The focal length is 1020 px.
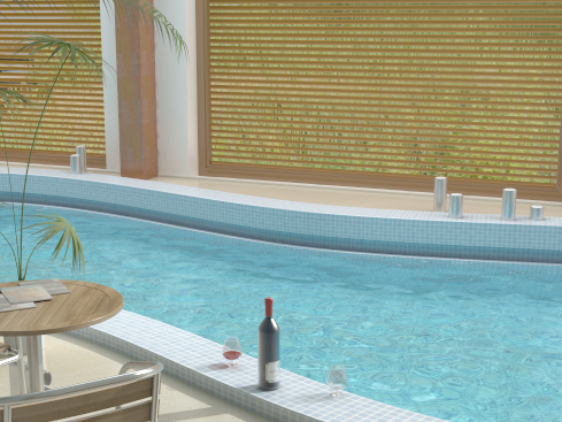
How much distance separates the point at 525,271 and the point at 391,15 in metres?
3.38

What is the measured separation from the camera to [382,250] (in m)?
8.83

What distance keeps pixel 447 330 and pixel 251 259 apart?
2.36 meters

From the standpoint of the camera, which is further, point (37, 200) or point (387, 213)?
point (37, 200)

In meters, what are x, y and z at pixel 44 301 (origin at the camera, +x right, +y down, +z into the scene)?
(-0.92, 0.35, 3.91)

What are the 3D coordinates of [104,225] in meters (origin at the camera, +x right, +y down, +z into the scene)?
(-1.73, 0.15, 9.91)

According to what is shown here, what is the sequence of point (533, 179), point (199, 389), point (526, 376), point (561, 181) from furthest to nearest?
1. point (533, 179)
2. point (561, 181)
3. point (526, 376)
4. point (199, 389)

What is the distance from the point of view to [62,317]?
3705 millimetres

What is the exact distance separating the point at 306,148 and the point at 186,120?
4.32ft

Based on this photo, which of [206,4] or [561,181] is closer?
[561,181]

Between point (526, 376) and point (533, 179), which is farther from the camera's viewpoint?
point (533, 179)

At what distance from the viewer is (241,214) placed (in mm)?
9290

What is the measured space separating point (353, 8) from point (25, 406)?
8116 mm

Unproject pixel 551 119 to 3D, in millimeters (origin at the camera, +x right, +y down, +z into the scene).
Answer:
(2585, -875, 9888)

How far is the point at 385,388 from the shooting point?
5689 mm

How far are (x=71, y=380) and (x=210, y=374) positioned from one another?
73 cm

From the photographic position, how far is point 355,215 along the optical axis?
8.75m

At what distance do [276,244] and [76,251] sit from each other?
160 inches

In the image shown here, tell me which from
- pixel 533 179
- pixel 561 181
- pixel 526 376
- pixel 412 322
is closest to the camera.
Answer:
pixel 526 376

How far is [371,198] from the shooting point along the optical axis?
9960mm

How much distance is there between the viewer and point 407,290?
7.67 m

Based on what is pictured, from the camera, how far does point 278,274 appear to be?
813 centimetres

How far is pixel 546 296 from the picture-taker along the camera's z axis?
753 centimetres
